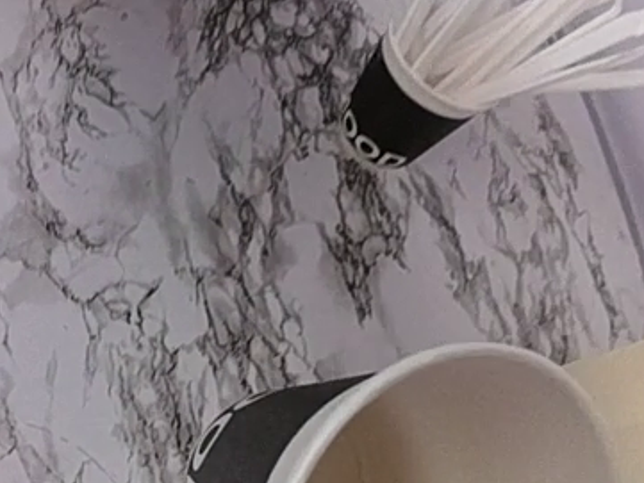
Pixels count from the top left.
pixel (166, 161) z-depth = 38.6 centimetres
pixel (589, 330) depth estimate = 48.4 centimetres
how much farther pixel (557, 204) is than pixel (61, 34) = 13.5 centimetres
